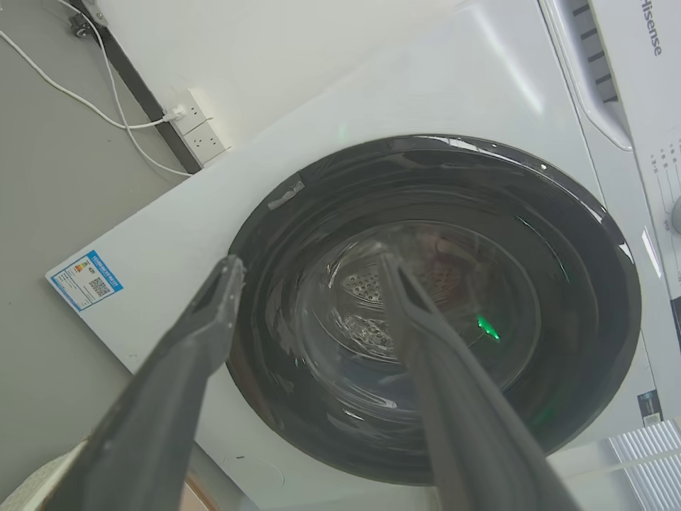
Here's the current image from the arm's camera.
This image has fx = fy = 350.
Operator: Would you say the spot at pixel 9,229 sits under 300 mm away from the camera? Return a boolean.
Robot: false
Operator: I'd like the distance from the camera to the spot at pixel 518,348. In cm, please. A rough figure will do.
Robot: 47 cm
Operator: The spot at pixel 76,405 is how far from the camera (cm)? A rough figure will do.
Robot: 49 cm
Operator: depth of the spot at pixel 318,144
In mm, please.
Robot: 378 mm
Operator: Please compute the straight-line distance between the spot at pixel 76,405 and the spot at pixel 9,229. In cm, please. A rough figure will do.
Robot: 29 cm
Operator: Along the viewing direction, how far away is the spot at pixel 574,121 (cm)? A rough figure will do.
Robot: 36 cm
